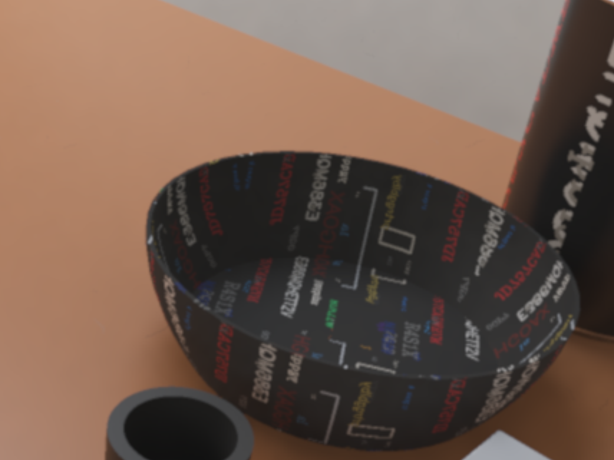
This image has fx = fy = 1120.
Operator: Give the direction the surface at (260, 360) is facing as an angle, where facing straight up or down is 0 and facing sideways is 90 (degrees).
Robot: 79°.
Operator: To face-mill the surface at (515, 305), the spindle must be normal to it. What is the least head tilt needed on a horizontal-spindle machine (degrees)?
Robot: 26°.
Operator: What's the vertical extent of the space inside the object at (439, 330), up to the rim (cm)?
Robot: 3.3 centimetres.
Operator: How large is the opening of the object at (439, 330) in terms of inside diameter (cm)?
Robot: 12.2 centimetres.
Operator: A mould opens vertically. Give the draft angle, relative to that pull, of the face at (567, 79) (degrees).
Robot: 0°.
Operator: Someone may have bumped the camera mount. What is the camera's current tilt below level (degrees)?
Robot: 28°.
